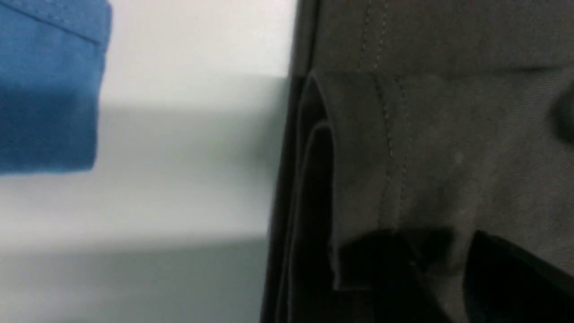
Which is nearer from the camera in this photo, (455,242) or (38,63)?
(38,63)

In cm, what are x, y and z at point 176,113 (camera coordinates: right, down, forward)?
(-3.5, -1.7, 12.8)

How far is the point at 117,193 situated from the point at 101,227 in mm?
12

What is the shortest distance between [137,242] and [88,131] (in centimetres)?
4.3

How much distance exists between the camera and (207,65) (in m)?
0.13

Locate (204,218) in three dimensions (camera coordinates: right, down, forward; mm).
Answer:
(-28, 17, 136)

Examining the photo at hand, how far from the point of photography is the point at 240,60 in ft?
0.43

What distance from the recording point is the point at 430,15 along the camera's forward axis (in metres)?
0.13

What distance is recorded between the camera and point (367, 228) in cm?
10.6

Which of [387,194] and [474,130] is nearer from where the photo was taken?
[387,194]

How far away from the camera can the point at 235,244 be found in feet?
0.46

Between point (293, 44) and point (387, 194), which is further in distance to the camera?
point (293, 44)

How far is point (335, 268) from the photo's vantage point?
10.8 cm

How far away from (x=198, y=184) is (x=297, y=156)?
0.03m

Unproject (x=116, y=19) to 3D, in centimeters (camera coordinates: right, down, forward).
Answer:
(-5.0, -4.3, 11.8)

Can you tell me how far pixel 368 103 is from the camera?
106 millimetres

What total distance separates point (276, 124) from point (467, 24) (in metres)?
0.07

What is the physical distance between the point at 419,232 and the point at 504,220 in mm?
53

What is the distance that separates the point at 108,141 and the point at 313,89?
6.4 cm

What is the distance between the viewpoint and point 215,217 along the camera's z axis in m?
0.14

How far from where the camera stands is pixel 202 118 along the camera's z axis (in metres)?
0.13
